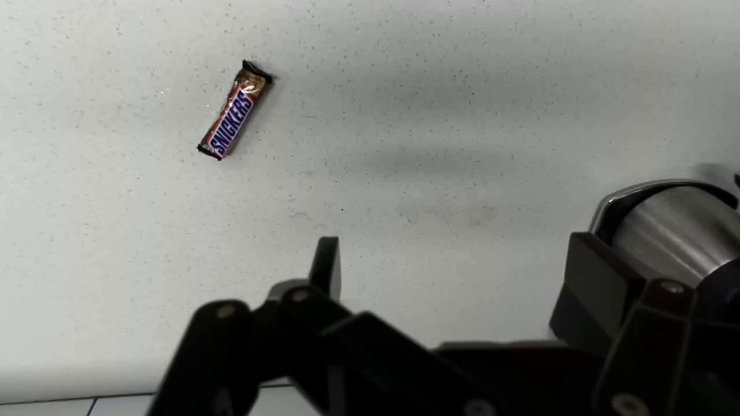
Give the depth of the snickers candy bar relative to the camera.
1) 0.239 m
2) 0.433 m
2) 0.433 m

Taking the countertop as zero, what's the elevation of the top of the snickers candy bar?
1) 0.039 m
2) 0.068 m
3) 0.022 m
3) 0.022 m

